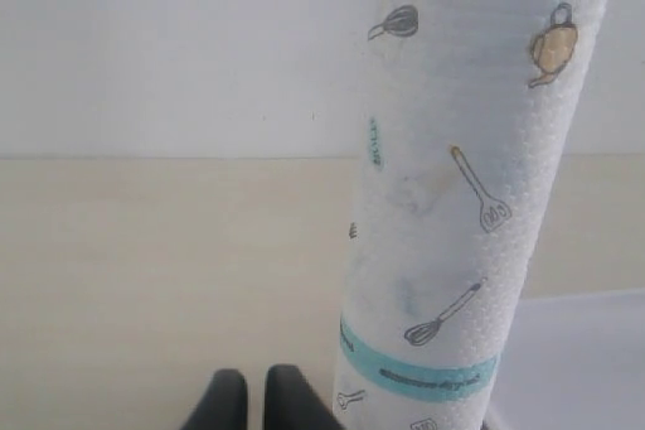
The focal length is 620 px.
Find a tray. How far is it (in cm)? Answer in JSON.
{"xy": [599, 416], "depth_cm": 36.2}
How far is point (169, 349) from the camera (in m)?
0.406
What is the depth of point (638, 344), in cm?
41.9
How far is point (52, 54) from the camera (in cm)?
59.8
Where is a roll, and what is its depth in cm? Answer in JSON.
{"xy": [460, 240], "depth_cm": 24.7}
